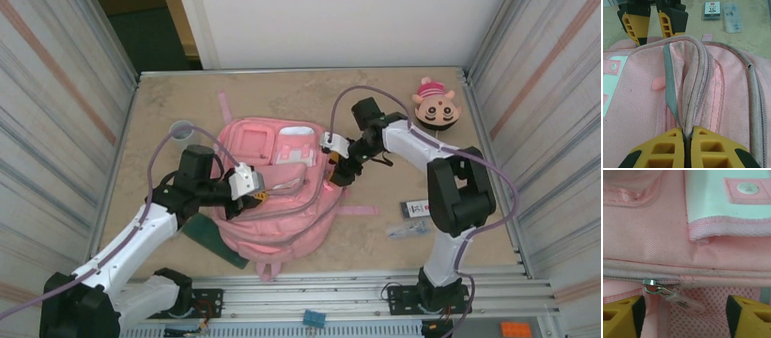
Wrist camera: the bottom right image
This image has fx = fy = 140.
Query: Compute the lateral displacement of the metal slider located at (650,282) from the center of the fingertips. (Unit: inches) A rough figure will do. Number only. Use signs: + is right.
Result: -1
